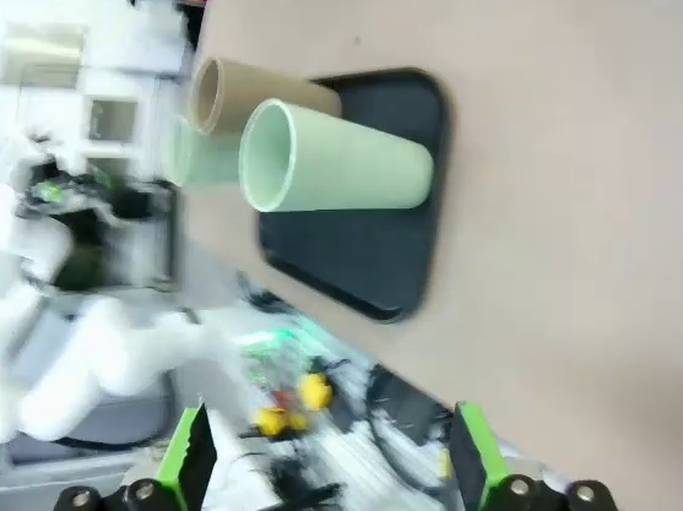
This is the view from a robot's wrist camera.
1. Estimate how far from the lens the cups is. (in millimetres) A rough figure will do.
320 mm
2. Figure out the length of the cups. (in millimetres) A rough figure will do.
174 mm
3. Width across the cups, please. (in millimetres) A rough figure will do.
74 mm
